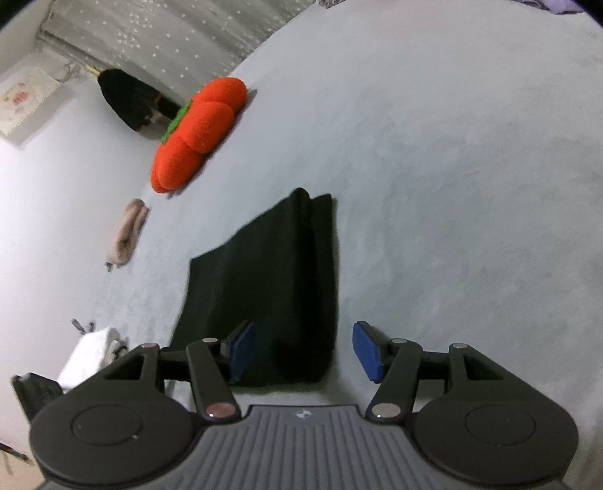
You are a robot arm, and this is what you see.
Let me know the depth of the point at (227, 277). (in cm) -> 21.4 cm.
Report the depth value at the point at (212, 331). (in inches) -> 7.9 in.
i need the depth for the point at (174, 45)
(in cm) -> 176.3 cm.
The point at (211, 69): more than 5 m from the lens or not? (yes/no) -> No.
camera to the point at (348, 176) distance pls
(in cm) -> 23.7 cm.
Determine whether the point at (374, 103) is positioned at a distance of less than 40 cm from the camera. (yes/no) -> Yes.
